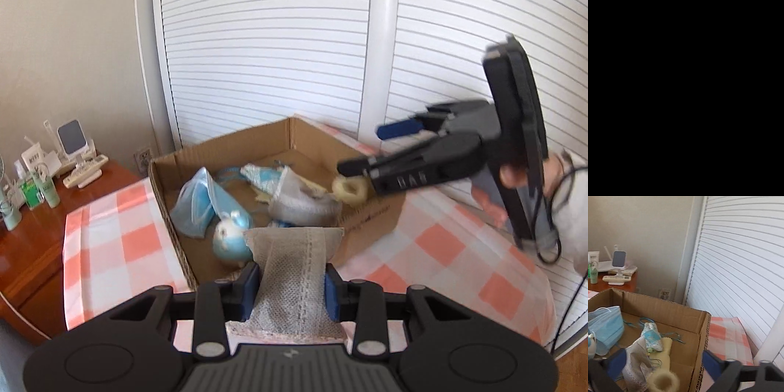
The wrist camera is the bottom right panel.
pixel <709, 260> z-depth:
74.7 centimeters
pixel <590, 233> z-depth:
75.9 centimeters
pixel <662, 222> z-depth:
85.4 centimeters
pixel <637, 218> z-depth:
80.5 centimeters
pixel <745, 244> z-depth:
48.1 centimeters
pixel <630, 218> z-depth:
79.5 centimeters
